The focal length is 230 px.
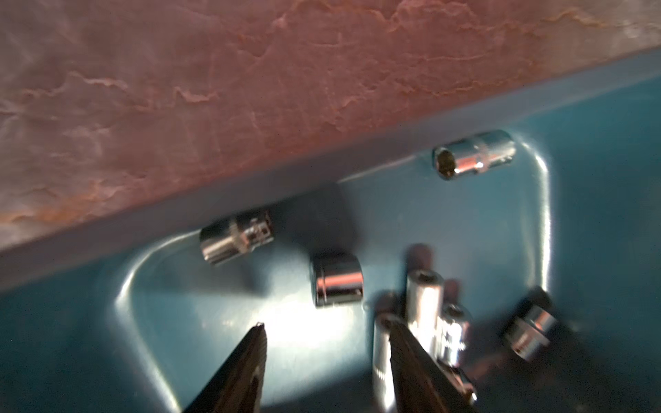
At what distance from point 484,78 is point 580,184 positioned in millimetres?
69

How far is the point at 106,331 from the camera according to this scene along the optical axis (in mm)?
94

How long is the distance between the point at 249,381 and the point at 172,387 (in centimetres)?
6.5

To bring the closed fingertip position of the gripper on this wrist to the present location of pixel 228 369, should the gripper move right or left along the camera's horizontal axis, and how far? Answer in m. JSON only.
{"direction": "left", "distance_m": 0.031}

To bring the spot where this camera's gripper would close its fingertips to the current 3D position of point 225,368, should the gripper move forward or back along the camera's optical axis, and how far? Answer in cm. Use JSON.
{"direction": "back", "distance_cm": 2.4}

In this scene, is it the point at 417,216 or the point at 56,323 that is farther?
the point at 417,216

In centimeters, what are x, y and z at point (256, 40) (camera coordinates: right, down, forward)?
(-2.8, -6.0, 9.0)

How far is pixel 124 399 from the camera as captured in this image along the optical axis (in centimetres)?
9.7

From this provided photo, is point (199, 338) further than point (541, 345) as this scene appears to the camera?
No

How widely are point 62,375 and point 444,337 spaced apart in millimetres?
155

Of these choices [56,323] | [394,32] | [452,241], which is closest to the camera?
[56,323]

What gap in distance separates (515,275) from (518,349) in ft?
0.131

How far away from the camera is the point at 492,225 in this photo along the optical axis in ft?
0.411

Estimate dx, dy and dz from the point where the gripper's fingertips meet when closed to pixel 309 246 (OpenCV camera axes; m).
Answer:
(-0.009, -0.032, 0.014)

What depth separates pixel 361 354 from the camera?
12.8 centimetres

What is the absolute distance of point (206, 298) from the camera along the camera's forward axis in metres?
0.106

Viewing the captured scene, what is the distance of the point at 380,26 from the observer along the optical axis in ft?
0.319

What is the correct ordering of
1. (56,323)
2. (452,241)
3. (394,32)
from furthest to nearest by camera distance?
1. (452,241)
2. (394,32)
3. (56,323)

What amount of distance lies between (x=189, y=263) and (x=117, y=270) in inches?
0.98

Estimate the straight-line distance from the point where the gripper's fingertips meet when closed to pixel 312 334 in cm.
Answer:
2.9

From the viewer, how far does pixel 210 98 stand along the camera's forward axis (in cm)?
9.2

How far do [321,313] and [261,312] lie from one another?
0.096 feet

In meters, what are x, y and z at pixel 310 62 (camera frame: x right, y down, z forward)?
(-0.007, -0.055, 0.095)

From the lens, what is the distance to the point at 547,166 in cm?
12.0

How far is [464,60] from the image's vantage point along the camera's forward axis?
10.6 cm

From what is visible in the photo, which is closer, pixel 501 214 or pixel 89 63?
pixel 89 63

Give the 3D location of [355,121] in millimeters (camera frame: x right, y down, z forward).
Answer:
(12, -35, 103)
